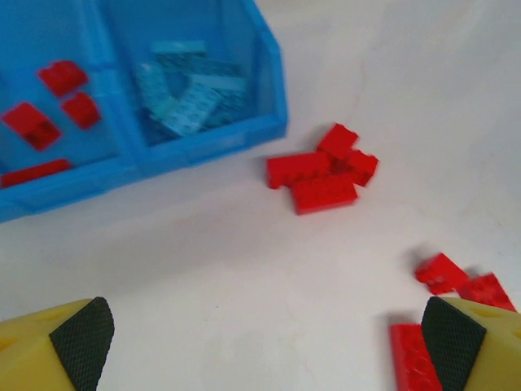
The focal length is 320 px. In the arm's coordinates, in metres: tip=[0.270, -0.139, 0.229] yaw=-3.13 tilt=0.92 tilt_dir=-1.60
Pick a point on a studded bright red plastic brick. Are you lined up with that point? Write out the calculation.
Studded bright red plastic brick: at (415, 371)
Where the gripper would land, going straight down: (254, 342)
Gap right in the image ≈ 0.133 m
Gap up in the image ≈ -0.024 m
Image right, in the arm's axes = (cos(yaw), sin(yaw)) = (cos(-3.13), sin(-3.13)) = (-1.000, -0.012)
Image up, in the arm's axes = (-sin(yaw), cos(yaw)) = (0.012, -1.000)
Move = gap right × image right + gap up × image up = 0.133 × (-1.000, -0.012) + (-0.024) × (0.012, -1.000) = (-0.133, 0.022) m
Goal = tip + move = (0.270, -0.139) + (-0.133, 0.022) = (0.137, -0.117) m
Distance to move = √((-0.133)² + 0.022²) = 0.135 m
Lined up (within 0.02 m)? 0.135 ≥ 0.02, so no
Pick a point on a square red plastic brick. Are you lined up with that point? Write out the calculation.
Square red plastic brick: at (483, 289)
Where the gripper would land, going straight down: (254, 342)
Gap right in the image ≈ 0.210 m
Gap up in the image ≈ 0.042 m
Image right, in the arm's axes = (cos(yaw), sin(yaw)) = (cos(-3.13), sin(-3.13)) = (-1.000, -0.012)
Image up, in the arm's axes = (-sin(yaw), cos(yaw)) = (0.012, -1.000)
Move = gap right × image right + gap up × image up = 0.210 × (-1.000, -0.012) + 0.042 × (0.012, -1.000) = (-0.209, -0.045) m
Goal = tip + move = (0.270, -0.139) + (-0.209, -0.045) = (0.061, -0.184) m
Distance to move = √((-0.209)² + (-0.045)²) = 0.214 m
Lined up (within 0.02 m)? 0.214 ≥ 0.02, so no
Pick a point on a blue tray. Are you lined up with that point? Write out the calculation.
Blue tray: at (107, 36)
Where the gripper would land, going straight down: (254, 342)
Gap right in the image ≈ -0.133 m
Gap up in the image ≈ 0.246 m
Image right, in the arm's axes = (cos(yaw), sin(yaw)) = (cos(-3.13), sin(-3.13)) = (-1.000, -0.012)
Image up, in the arm's axes = (-sin(yaw), cos(yaw)) = (0.012, -1.000)
Move = gap right × image right + gap up × image up = -0.133 × (-1.000, -0.012) + 0.246 × (0.012, -1.000) = (0.136, -0.244) m
Goal = tip + move = (0.270, -0.139) + (0.136, -0.244) = (0.406, -0.383) m
Distance to move = √(0.136² + (-0.244)²) = 0.279 m
Lined up (within 0.02 m)? 0.279 ≥ 0.02, so no
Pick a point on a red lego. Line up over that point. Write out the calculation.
Red lego: at (31, 125)
Where the gripper would land, going straight down: (254, 342)
Gap right in the image ≈ -0.234 m
Gap up in the image ≈ 0.205 m
Image right, in the arm's axes = (cos(yaw), sin(yaw)) = (cos(-3.13), sin(-3.13)) = (-1.000, -0.012)
Image up, in the arm's axes = (-sin(yaw), cos(yaw)) = (0.012, -1.000)
Move = gap right × image right + gap up × image up = -0.234 × (-1.000, -0.012) + 0.205 × (0.012, -1.000) = (0.236, -0.202) m
Goal = tip + move = (0.270, -0.139) + (0.236, -0.202) = (0.506, -0.341) m
Distance to move = √(0.236² + (-0.202)²) = 0.311 m
Lined up already (within 0.02 m)? 0.311 ≥ 0.02, so no
